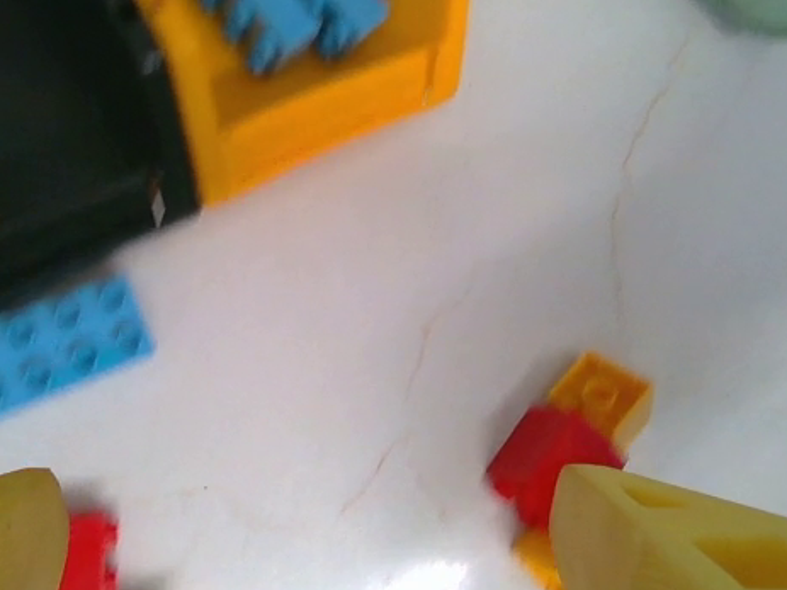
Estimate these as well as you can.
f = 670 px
What is the up/down distance the TCP must travel in the tool frame to align with the yellow bin located at (330, 102)?

Around 14 millimeters up, I think.

The black bin located at (7, 34) left of the gripper? Reply YES or NO.

YES

Please estimate the fingertips' distance from the flat blue brick.

Looks like 161 millimeters.

Sideways, where's the yellow bin located at (330, 102) compared to the fingertips?

10 millimeters to the right, more or less.

